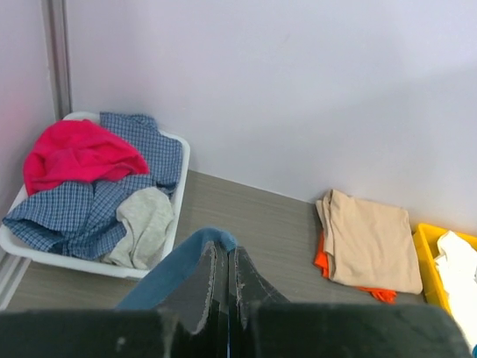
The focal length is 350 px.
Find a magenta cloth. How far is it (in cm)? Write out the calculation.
Pixel: (77, 154)
Edge pixels: (25, 161), (130, 144)
Size in the image = sqrt((130 - 25)^2 + (161 - 144)^2) = 106 px
Real size ≈ 17.6 cm
Distance = focal length * real size / size in the image = 350 * 17.6 / 106 = 58.1 cm
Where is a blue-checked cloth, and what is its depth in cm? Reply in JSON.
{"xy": [68, 221], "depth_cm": 54.4}
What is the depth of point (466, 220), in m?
0.915
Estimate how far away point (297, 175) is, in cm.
84.4
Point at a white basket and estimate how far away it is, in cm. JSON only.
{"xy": [86, 262], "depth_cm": 53.1}
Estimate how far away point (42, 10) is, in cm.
55.9
